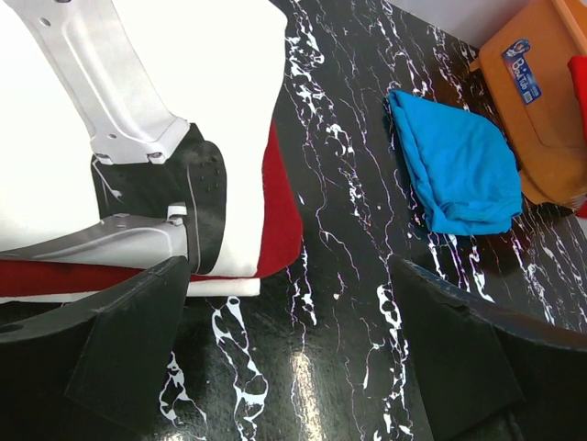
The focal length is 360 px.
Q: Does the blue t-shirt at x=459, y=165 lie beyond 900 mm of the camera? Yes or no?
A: No
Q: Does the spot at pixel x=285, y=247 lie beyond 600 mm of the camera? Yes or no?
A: No
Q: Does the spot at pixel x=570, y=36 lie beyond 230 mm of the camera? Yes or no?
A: Yes
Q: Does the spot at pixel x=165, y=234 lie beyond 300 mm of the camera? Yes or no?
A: No
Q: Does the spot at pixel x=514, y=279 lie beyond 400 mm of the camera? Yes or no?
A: Yes
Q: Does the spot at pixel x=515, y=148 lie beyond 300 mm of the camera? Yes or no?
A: Yes
